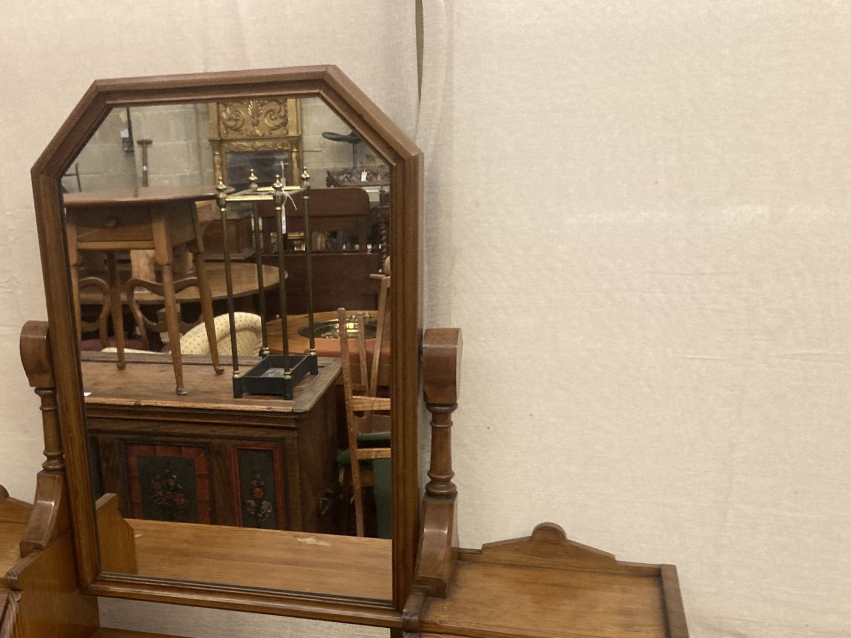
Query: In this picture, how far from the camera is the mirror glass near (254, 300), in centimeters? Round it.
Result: about 152 cm
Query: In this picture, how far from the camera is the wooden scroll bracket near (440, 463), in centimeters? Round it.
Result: about 152 cm
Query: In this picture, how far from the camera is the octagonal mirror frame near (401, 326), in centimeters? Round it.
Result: about 146 cm
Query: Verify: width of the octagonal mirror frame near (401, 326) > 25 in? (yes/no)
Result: no
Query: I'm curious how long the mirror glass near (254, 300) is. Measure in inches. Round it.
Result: about 21 in
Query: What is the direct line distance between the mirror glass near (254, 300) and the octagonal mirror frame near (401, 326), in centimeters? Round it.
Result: about 17 cm
